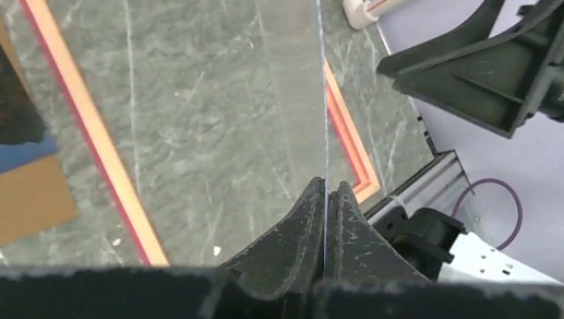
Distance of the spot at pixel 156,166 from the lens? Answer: ~52.8 cm
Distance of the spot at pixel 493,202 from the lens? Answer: ~81.2 cm
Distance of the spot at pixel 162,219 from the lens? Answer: ~52.1 cm
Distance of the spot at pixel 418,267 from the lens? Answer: ~53.6 cm
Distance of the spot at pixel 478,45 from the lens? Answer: ~27.2 cm
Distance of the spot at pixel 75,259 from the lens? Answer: ~47.2 cm
